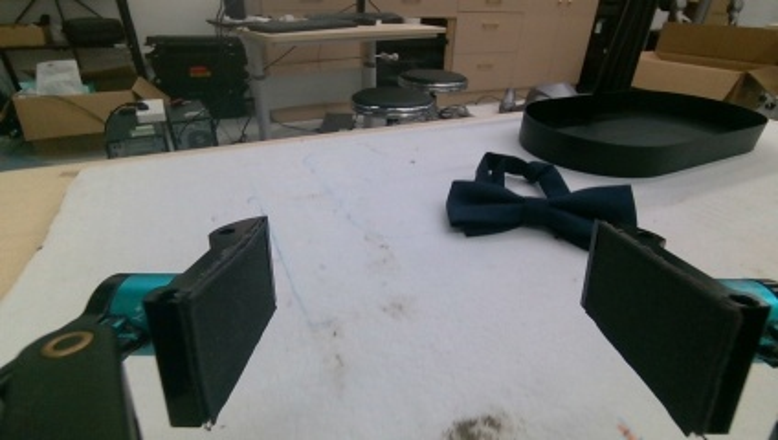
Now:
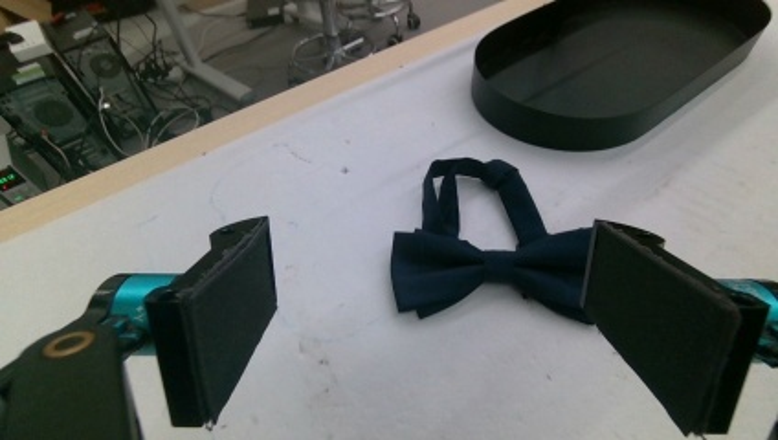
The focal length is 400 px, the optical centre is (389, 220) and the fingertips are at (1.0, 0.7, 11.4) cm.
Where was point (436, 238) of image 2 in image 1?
[485, 185]
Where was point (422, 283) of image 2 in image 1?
[472, 210]
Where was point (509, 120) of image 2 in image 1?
[550, 147]
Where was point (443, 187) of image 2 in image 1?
[493, 170]
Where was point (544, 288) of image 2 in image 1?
[573, 224]
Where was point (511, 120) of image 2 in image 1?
[551, 147]
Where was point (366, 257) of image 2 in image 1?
[425, 203]
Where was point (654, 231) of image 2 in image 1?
[656, 231]
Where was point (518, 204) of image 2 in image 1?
[553, 185]
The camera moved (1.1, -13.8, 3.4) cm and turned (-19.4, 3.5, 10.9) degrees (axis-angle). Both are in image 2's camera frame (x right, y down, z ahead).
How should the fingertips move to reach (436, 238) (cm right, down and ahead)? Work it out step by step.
Same point in image 1: (485, 185)
Lens distortion: small
With the camera's turn undone = (485, 185) rotated by (19.4, -3.5, -10.9) degrees = (445, 23)
Shift in y = 23 − 238 = -215 px
Pixels from centre = 23 − 220 = -197 px
Depth = (focal length × move down − pixels from centre × move ahead) / shift = (400 × (-13.8) − (-197) × 3.4) / (-215) = (-5520 − (-669.8)) / (-215) = -4850.2 / (-215) = 22.6 cm
Right of the camera = (x − centre x) × depth / focal length = (436 − 389) × 22.6 / 400 = 2.7 cm
Down from the camera = (y − centre y) × depth / focal length = (238 − 220) × 22.6 / 400 = 1.0 cm
Offset = (right, down, depth) − fingertips = (2.7, 1.0, 22.6) − (1.0, 0.7, 11.4) = (1.7, 0.3, 11.2) cm
Between the fingers? no
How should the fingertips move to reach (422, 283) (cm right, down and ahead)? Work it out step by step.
Same point in image 1: (472, 210)
Lens distortion: small
With the camera's turn undone = (472, 210) rotated by (19.4, -3.5, -10.9) degrees = (435, 55)
Shift in y = 55 − 283 = -228 px
Pixels from centre = 55 − 220 = -165 px
Depth = (focal length × move down − pixels from centre × move ahead) / shift = (400 × (-13.8) − (-165) × 3.4) / (-228) = (-5520 − (-561)) / (-228) = -4959 / (-228) = 21.8 cm
Right of the camera = (x − centre x) × depth / focal length = (422 − 389) × 21.8 / 400 = 1.8 cm
Down from the camera = (y − centre y) × depth / focal length = (283 − 220) × 21.8 / 400 = 3.4 cm
Offset = (right, down, depth) − fingertips = (1.8, 3.4, 21.8) − (1.0, 0.7, 11.4) = (0.8, 2.7, 10.4) cm
Between the fingers? no
